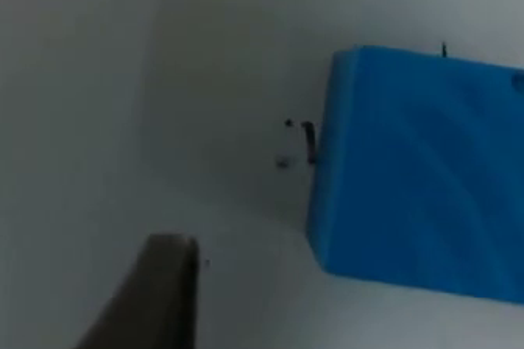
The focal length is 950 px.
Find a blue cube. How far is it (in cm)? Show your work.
Location: (443, 183)
Edge pixels: (428, 287), (463, 61)
Apparent size = sqrt((463 - 428)**2 + (287 - 61)**2) = 229 px
Actual size ~ 4.8 cm
Distance = focal length * actual size / apparent size = 950 * 4.8 / 229 = 19.9 cm
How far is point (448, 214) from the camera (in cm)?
19.8
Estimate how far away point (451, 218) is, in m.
0.198
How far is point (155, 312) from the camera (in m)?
0.094
